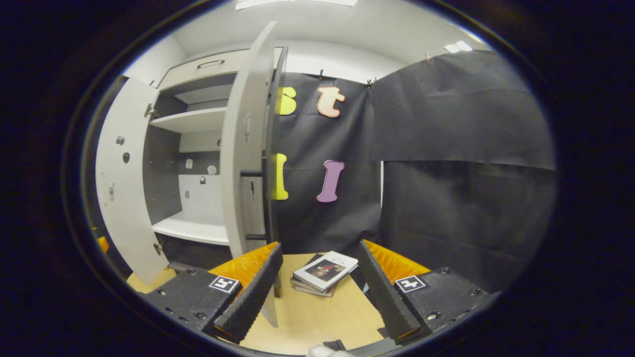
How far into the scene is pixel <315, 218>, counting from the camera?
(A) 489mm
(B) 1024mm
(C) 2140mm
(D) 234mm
B

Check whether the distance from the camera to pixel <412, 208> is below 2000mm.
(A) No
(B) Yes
B

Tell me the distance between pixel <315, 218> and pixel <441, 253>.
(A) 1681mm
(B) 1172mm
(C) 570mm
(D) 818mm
D

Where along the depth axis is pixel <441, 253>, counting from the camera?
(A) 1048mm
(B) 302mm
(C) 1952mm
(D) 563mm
D

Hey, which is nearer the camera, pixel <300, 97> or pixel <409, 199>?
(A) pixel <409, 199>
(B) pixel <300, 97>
A

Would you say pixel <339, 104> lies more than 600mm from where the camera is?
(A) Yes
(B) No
A

